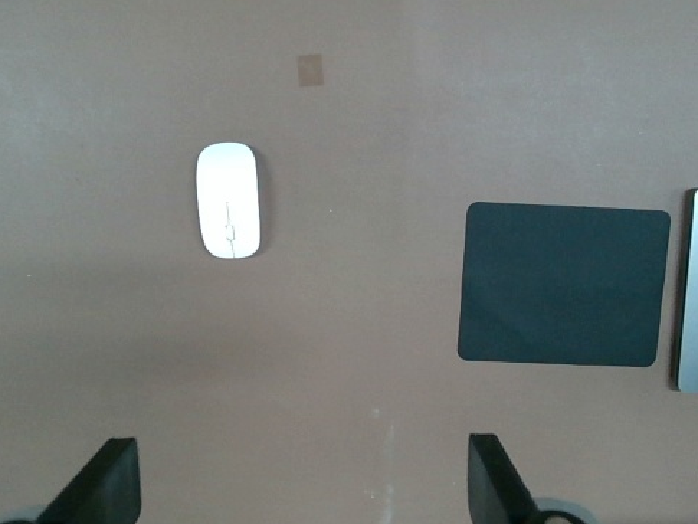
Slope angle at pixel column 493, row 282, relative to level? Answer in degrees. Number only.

0

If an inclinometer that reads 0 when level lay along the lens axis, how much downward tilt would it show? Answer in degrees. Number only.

80

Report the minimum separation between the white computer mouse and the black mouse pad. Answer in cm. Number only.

20

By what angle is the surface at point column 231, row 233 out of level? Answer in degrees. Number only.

1

